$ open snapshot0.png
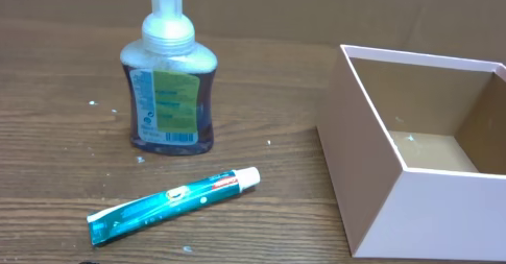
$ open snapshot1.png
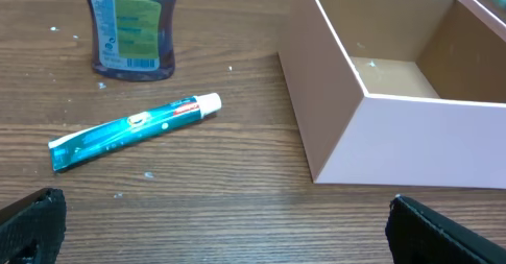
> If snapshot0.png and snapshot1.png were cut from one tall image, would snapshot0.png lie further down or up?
up
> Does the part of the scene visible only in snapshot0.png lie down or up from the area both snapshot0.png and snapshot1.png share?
up
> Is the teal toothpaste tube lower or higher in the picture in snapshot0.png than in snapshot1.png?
lower
